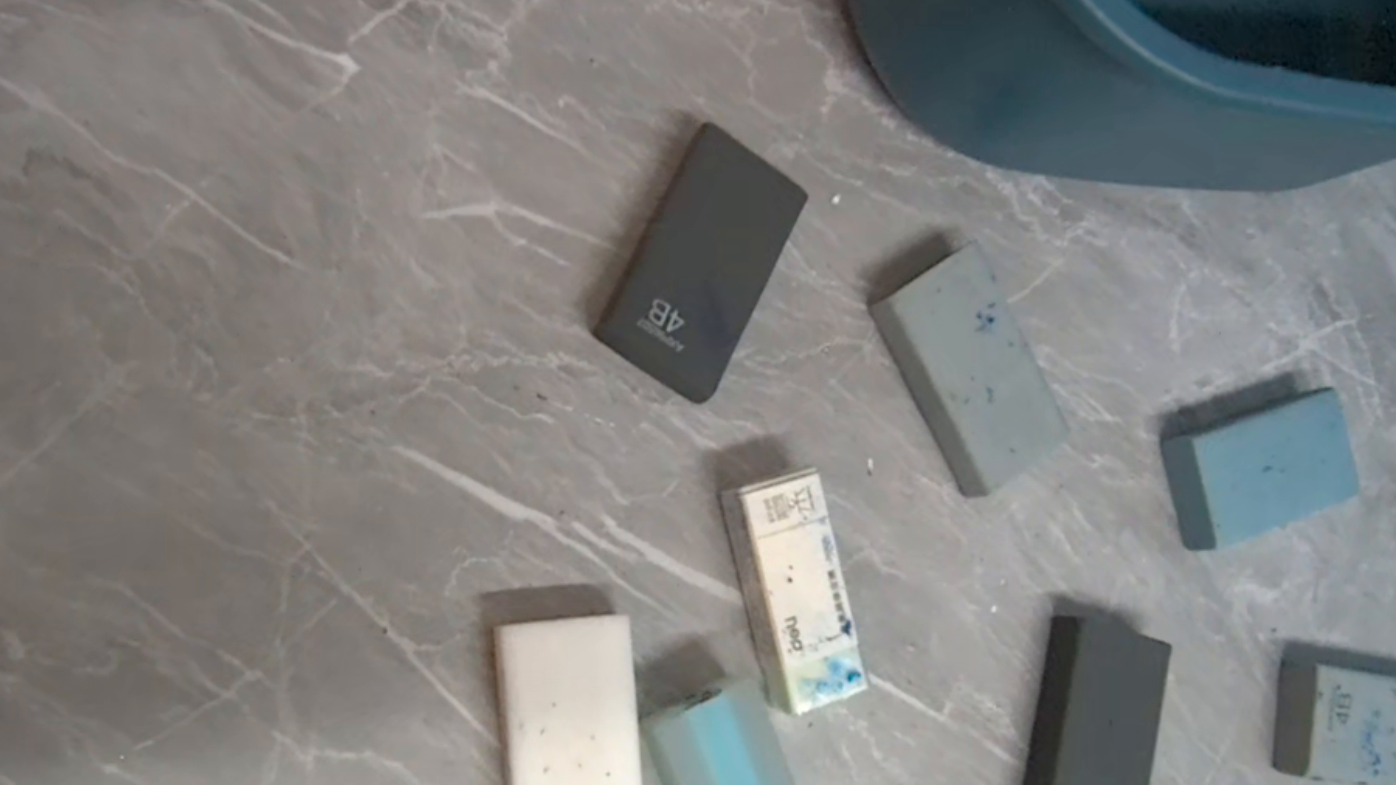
> If the image were mirrored left to right before planning, on which side, right or left, would the light-blue eraser at (1261,470) appear?
left
> If you scanned the image starting at its left edge, which would you reach last, the white eraser at (568,664) or the light-blue eraser at (1261,470)?
the light-blue eraser
